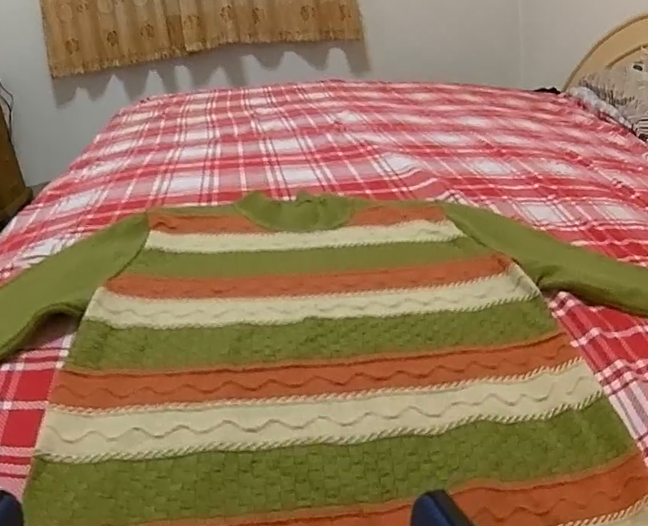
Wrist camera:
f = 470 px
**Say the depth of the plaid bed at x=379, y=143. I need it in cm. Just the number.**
76.6

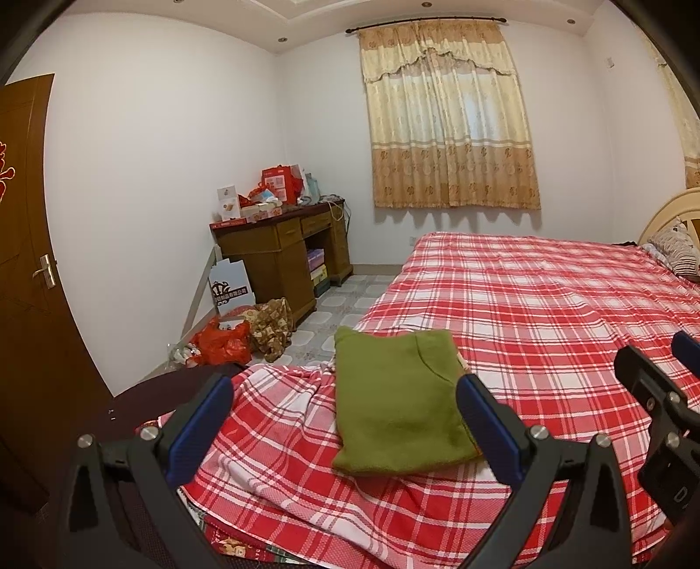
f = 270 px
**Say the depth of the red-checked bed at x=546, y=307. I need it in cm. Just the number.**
52.0

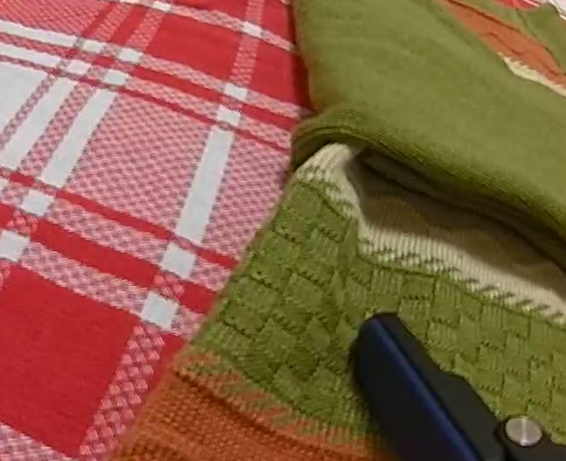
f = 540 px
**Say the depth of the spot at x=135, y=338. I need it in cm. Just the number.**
9.7

